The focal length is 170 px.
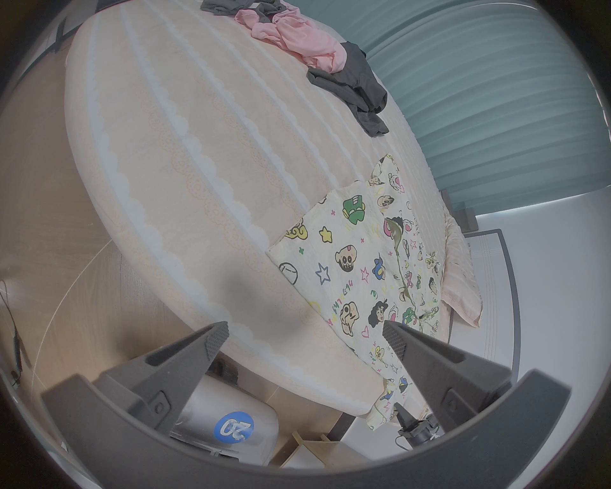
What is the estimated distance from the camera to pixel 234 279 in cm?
13.7

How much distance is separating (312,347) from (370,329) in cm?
11.9

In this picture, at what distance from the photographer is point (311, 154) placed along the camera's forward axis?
21.9cm

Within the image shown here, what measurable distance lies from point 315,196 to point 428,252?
1.769 ft

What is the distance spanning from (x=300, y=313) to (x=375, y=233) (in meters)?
0.188

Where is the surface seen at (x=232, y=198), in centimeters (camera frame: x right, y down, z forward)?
(-6.8, -4.3, 14.5)

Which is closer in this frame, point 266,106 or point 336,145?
point 266,106

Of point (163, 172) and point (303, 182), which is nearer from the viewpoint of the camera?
point (163, 172)

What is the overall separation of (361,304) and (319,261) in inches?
4.00

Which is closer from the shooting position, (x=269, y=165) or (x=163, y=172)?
(x=163, y=172)

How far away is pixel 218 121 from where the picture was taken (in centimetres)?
14.2

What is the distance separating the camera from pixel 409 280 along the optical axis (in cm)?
35.4

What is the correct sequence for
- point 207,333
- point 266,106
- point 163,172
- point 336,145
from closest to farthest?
point 207,333 → point 163,172 → point 266,106 → point 336,145

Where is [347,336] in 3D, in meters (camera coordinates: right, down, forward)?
(0.058, 0.125, 0.206)

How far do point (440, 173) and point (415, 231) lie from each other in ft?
4.359

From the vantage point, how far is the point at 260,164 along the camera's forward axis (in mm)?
168

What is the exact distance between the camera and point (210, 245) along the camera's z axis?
12.9 centimetres

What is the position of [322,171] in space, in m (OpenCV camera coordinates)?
(0.025, -0.106, 0.226)

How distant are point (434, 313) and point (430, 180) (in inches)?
33.07

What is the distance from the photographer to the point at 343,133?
281mm

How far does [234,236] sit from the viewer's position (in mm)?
142

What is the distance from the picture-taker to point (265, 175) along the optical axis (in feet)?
0.557

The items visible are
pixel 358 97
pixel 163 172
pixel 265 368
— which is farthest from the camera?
pixel 358 97
